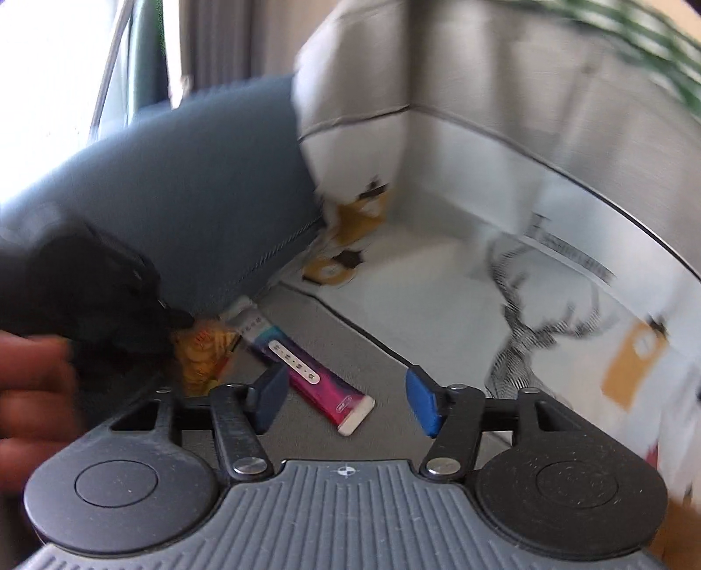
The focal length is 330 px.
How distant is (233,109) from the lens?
21.1 cm

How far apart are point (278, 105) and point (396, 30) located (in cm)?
15.6

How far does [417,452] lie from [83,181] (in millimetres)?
285

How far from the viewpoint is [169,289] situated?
23.8 cm

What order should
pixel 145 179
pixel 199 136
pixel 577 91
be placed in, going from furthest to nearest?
1. pixel 577 91
2. pixel 199 136
3. pixel 145 179

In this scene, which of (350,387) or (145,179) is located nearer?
(145,179)

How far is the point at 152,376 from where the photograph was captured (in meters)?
0.216

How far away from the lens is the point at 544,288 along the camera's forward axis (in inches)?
13.05

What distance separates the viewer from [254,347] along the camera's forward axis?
0.801 ft

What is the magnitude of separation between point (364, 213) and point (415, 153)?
0.305 feet

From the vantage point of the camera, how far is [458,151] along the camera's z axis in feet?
1.044

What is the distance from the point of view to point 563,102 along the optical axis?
0.246m

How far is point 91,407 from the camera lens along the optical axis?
0.570ft

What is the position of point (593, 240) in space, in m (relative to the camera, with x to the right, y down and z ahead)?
(0.282, -0.062, 0.294)

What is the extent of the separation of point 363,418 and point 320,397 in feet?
0.114

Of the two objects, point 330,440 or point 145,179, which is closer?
point 145,179

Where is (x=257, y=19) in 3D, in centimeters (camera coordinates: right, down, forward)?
(-21.6, -65.7, 55.3)

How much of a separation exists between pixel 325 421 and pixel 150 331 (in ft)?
0.462

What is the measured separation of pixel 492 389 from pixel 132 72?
75.7 centimetres

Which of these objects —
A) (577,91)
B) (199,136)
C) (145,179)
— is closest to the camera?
(145,179)

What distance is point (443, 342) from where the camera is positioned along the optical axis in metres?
0.271

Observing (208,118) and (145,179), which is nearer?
(145,179)

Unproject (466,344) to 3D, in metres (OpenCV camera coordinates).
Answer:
(0.106, 0.045, 0.275)
